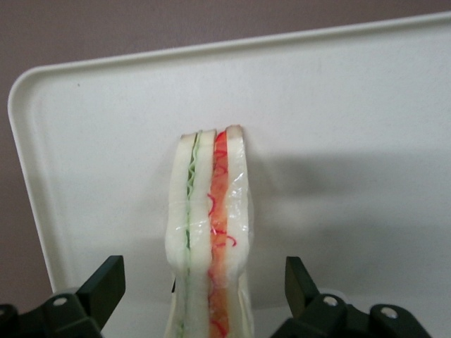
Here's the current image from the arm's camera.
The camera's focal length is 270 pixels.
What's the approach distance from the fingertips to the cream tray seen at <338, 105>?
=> I'd say 4.7 cm.
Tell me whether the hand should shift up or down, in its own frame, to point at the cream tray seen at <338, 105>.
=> It's up.
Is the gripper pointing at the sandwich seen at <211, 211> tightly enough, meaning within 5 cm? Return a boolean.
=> True
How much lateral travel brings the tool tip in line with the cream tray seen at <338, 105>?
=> About 9.2 cm to the right.
